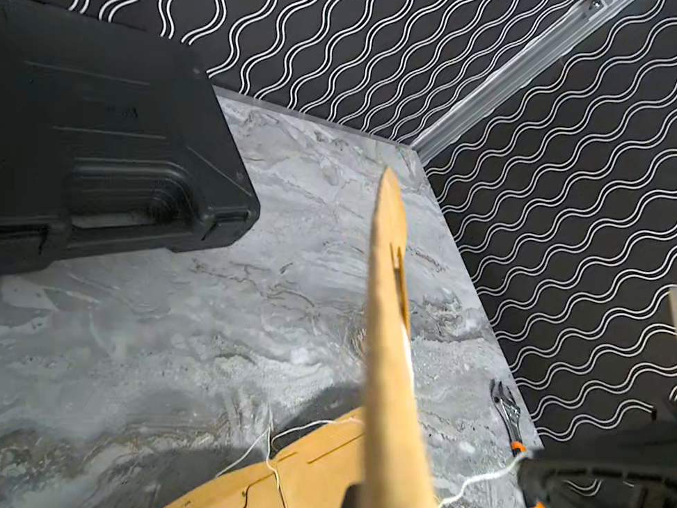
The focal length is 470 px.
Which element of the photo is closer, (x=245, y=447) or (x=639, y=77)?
(x=245, y=447)

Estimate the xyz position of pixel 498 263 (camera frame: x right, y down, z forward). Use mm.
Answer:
(291, 15, 817)

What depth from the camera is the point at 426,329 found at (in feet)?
2.10

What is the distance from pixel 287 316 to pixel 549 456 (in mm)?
300

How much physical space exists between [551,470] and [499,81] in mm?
715

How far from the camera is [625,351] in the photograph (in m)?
0.66

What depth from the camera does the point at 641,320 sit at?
2.131 ft

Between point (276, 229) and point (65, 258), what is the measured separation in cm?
22.3

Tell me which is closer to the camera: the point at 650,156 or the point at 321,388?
the point at 321,388

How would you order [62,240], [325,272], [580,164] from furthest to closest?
1. [580,164]
2. [325,272]
3. [62,240]

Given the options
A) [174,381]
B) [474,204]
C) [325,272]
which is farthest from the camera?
[474,204]

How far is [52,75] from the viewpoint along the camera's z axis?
35.1cm

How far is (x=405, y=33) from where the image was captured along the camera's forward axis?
2.111 feet

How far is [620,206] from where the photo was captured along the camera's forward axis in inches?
26.60

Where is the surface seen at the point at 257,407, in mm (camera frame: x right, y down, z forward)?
(-69, 125, 416)

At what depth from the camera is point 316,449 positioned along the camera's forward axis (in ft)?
1.41

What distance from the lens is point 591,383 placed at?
0.70 meters

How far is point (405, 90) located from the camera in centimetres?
75.2

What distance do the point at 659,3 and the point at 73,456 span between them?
2.837 feet

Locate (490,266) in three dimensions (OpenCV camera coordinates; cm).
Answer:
(27.9, 2.0, 82.9)

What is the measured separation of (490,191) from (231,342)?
58.2 centimetres

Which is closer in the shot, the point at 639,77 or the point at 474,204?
the point at 639,77

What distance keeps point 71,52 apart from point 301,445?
0.35m
